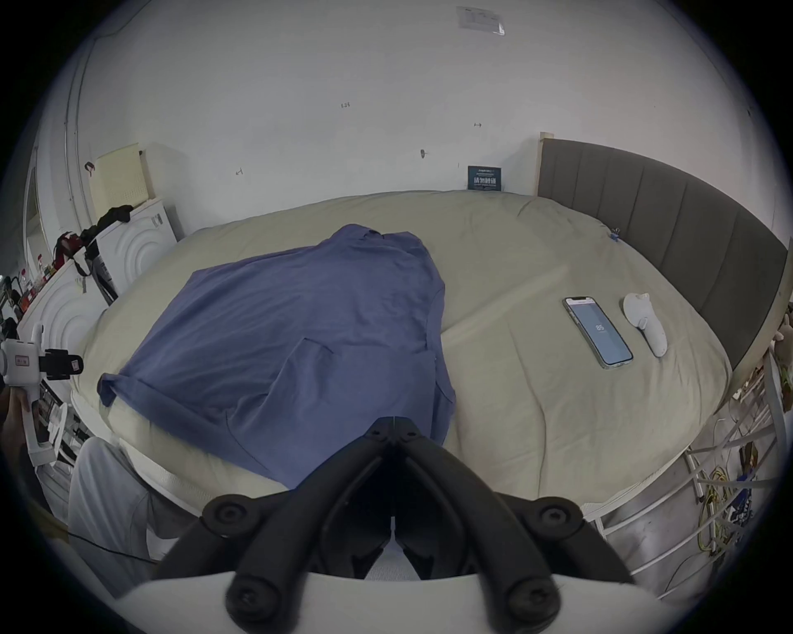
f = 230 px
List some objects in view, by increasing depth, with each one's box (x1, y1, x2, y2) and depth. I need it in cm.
- blue shirt: [97, 225, 455, 487], 26.8 cm
- dark blue card: [468, 166, 501, 191], 98.9 cm

